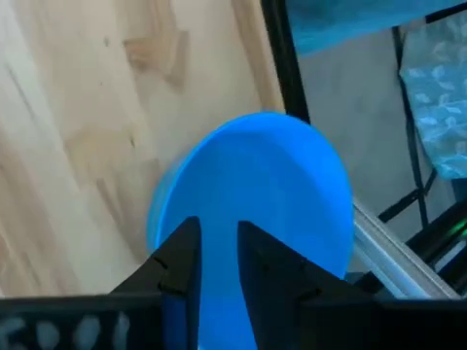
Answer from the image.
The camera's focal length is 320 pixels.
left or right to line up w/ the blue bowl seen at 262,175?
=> right
